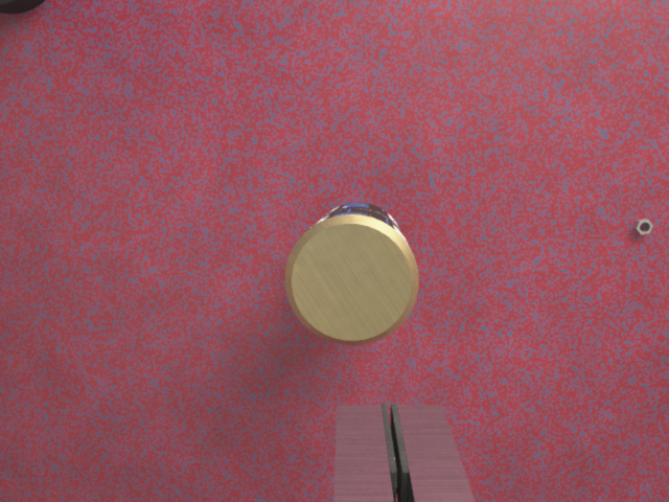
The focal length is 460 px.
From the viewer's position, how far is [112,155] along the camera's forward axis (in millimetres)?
344

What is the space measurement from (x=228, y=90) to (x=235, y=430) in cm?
26.6

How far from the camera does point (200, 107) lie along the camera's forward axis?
1.094ft

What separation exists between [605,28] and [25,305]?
47.7cm

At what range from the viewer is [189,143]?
13.32 inches

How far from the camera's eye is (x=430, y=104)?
0.321m

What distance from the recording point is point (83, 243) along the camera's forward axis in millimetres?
357

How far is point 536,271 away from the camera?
333mm

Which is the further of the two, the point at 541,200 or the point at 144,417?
the point at 144,417

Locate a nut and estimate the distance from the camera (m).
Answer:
[646, 229], 0.320 m

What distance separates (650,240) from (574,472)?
18.6 centimetres

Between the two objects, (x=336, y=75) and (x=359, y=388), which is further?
(x=359, y=388)

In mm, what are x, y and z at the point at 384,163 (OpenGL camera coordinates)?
(36, 63, -329)

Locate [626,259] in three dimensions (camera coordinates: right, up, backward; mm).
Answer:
(209, -6, -327)

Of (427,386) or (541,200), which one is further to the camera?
(427,386)

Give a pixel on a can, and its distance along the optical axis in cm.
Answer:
(352, 275), 22.0 cm

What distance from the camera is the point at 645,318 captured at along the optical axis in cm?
33.2

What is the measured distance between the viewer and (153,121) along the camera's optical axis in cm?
33.8

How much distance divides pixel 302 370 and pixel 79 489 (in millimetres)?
226
